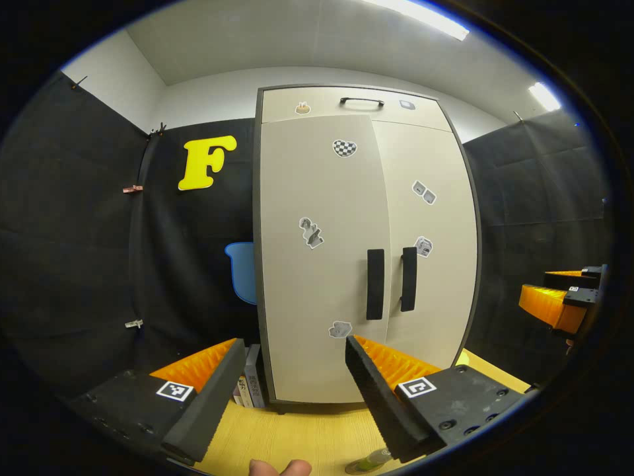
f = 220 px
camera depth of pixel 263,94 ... 0.134 metres
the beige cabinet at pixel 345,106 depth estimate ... 0.136 metres
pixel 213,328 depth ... 0.298 metres
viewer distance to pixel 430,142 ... 0.138 metres
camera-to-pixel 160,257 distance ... 0.295 metres
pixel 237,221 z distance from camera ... 0.306 metres
